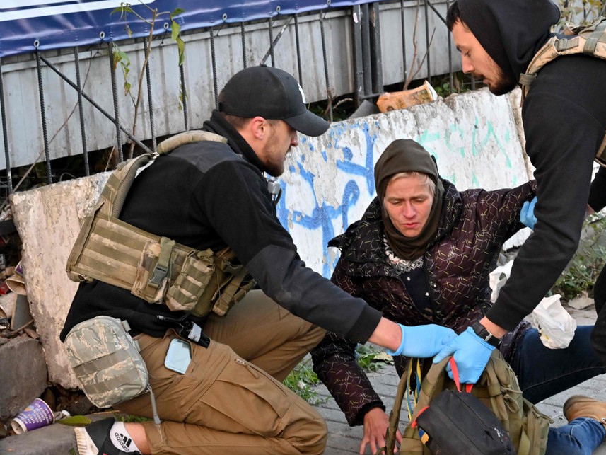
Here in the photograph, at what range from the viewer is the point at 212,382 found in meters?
3.85

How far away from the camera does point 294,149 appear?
5.40 m

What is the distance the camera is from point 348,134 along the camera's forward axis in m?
5.70

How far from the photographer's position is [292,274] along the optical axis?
11.8 ft

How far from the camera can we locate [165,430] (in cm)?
388

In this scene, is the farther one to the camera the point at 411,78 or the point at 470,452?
the point at 411,78

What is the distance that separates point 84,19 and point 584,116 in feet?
8.09

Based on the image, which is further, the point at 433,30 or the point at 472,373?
the point at 433,30

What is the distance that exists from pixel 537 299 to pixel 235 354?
1147 mm

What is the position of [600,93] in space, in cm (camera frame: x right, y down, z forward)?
(82, -37, 318)

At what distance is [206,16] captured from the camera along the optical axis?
17.6ft

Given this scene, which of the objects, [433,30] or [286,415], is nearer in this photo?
[286,415]

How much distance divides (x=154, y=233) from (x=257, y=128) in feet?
1.58

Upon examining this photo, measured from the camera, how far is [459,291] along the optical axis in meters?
4.02

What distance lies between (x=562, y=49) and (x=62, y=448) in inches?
88.9

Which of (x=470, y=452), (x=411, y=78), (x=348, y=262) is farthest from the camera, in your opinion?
(x=411, y=78)

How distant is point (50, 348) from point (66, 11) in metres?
1.34

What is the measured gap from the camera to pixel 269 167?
155 inches

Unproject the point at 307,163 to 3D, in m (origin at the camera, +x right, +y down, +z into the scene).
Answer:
(0.02, -0.30, 5.46)

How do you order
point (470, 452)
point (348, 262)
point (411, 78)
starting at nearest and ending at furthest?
point (470, 452)
point (348, 262)
point (411, 78)

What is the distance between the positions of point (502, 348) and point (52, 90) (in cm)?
214

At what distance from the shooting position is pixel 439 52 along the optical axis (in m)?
6.77

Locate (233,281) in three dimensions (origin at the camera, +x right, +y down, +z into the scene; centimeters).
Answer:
(-23, 18, 396)
